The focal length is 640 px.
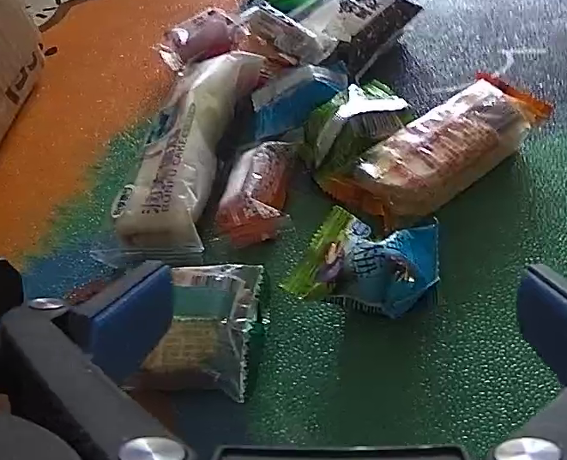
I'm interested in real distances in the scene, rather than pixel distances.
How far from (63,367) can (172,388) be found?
0.586 feet

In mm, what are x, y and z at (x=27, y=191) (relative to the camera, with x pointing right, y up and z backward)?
(-152, 18, -359)

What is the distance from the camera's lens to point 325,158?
301mm

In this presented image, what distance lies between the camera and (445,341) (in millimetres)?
241

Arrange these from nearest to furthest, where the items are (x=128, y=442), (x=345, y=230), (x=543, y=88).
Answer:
(x=128, y=442), (x=345, y=230), (x=543, y=88)

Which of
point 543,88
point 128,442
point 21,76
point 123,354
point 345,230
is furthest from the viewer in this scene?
point 21,76

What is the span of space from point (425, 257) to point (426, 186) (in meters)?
0.04

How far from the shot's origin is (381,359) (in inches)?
9.60

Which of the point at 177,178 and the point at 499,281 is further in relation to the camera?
the point at 177,178

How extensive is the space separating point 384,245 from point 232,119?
138 mm

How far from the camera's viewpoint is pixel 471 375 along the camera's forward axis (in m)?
0.23

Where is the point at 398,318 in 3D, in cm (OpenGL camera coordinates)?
(4.5, -3.6, -25.3)

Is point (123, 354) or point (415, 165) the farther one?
point (415, 165)

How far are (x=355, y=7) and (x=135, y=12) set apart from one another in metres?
0.21

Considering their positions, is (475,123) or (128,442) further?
(475,123)

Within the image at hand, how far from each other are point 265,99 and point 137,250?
10.4cm

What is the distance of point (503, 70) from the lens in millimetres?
334

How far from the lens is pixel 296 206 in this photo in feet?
1.00

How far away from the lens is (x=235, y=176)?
29.7cm

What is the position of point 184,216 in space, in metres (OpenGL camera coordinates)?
(-0.043, 0.005, -0.280)

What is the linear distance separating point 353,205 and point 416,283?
63 mm

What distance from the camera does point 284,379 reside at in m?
0.25

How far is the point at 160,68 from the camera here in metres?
0.41
